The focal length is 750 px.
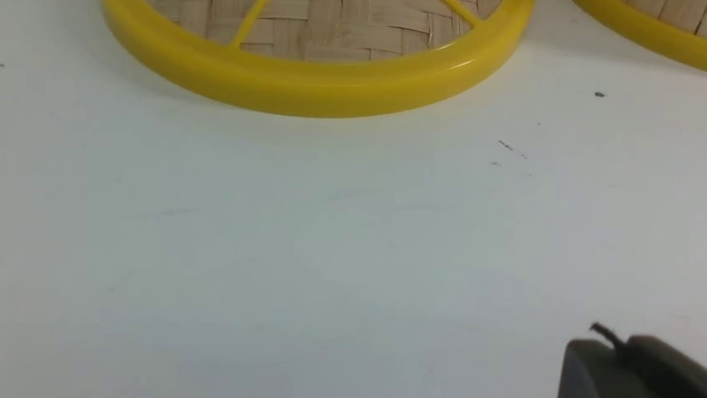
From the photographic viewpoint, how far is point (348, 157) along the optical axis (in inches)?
12.04

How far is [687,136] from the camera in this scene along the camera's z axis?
334mm

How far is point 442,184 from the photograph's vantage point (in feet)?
0.983

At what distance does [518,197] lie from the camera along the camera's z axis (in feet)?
0.979

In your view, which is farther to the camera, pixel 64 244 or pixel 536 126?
pixel 536 126

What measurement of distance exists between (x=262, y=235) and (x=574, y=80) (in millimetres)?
173

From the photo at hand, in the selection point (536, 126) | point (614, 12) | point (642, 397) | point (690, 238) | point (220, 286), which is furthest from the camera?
point (614, 12)

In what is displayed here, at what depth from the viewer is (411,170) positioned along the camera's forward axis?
304 millimetres

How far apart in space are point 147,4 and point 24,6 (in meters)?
0.072

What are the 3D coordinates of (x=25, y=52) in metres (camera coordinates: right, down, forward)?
(-0.148, -0.066, 0.337)

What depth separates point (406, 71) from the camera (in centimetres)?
32.3

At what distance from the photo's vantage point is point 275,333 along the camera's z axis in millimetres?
244

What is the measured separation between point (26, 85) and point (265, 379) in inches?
7.05

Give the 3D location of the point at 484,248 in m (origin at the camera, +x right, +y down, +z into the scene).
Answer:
(0.048, 0.018, 0.278)

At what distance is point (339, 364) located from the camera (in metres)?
0.238

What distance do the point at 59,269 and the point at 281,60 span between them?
12.6cm

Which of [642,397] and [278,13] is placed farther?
[278,13]

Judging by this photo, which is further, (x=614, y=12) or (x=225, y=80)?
(x=614, y=12)

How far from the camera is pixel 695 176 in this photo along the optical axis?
1.038 feet

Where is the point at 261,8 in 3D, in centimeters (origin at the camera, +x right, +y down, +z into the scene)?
(-4.1, -8.4, 33.3)

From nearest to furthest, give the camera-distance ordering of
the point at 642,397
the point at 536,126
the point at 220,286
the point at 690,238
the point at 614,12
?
the point at 642,397 → the point at 220,286 → the point at 690,238 → the point at 536,126 → the point at 614,12

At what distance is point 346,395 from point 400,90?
0.467ft

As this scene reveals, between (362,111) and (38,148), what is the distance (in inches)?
5.22
